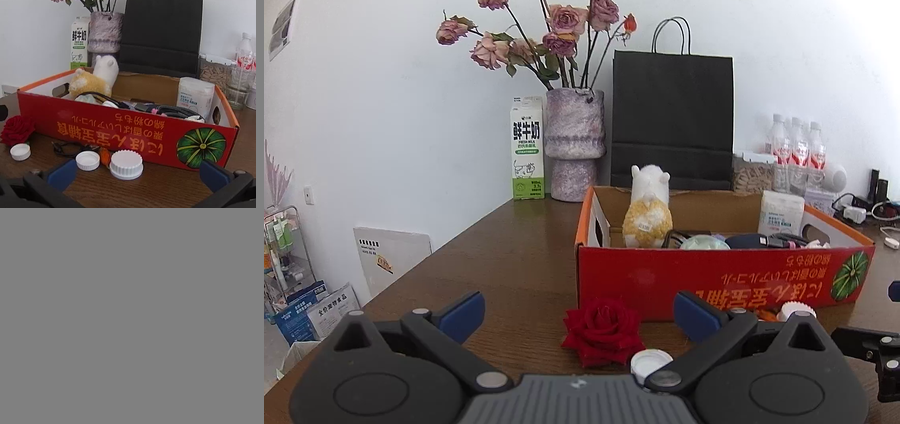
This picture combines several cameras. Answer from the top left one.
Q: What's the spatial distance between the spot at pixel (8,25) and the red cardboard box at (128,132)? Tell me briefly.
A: My estimate is 1.185 metres.
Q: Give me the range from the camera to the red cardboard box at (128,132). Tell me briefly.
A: It's 0.227 metres away.
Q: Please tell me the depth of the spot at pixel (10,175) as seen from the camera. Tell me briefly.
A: It's about 0.190 metres away.
